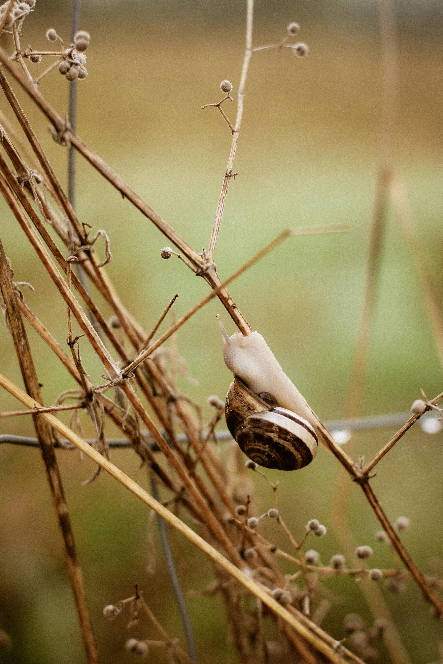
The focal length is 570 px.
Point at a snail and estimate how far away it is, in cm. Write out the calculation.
Pixel: (266, 406)
Edges: (218, 316), (294, 469)
Size in pixels = √((294 - 218)² + (469 - 316)²) = 171 px
Physical size ≈ 3.6 cm
Depth = focal length × physical size / size in pixels = 570 × 3.6 / 171 = 12.0 cm
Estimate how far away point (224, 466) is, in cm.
16.0
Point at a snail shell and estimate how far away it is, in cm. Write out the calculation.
Pixel: (268, 429)
Edges: (226, 395), (309, 463)
Size in pixels = √((309 - 226)² + (463 - 395)²) = 107 px
Physical size ≈ 2.2 cm
Depth = focal length × physical size / size in pixels = 570 × 2.2 / 107 = 11.7 cm
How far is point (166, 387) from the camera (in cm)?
13.5
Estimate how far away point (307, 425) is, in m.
0.119
